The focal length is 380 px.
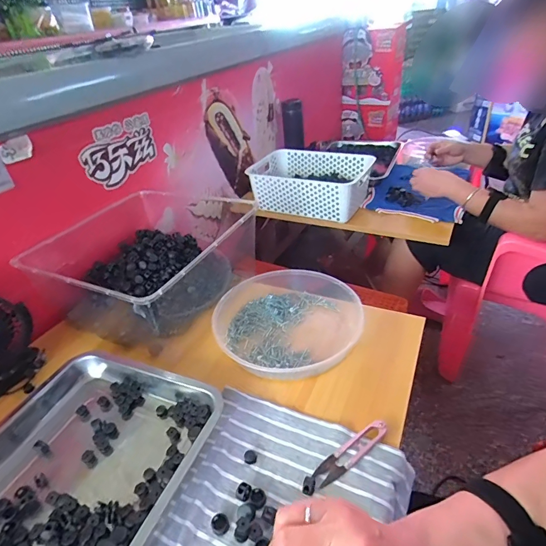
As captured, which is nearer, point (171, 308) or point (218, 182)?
point (171, 308)

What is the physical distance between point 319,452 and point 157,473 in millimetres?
183

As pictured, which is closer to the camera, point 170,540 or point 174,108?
point 170,540

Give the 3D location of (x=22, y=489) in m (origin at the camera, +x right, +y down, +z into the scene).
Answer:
(-0.282, 0.243, 0.423)

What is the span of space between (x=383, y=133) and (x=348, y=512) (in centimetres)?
177.2

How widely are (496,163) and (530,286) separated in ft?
1.23

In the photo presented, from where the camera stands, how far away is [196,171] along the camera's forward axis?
936mm

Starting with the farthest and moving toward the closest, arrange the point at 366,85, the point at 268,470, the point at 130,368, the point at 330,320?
1. the point at 366,85
2. the point at 330,320
3. the point at 130,368
4. the point at 268,470

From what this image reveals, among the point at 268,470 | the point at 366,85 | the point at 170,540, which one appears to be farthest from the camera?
the point at 366,85

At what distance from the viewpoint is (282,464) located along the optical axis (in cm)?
42.2

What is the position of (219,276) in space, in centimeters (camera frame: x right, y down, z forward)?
(-10.0, 0.6, 69.8)

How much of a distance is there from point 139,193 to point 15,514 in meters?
0.56

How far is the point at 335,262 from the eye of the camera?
154.4cm

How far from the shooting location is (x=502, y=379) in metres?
1.11

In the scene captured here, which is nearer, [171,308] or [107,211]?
[171,308]

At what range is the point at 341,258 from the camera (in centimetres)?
151.8

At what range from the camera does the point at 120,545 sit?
1.165 ft

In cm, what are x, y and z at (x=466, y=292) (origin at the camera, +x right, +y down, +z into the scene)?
(50.8, 5.1, 99.1)

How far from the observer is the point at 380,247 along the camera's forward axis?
51.50 inches

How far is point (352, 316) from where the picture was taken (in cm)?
60.6

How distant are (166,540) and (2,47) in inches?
87.25

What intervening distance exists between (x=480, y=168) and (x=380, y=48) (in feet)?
2.50

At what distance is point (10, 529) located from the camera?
1.264ft
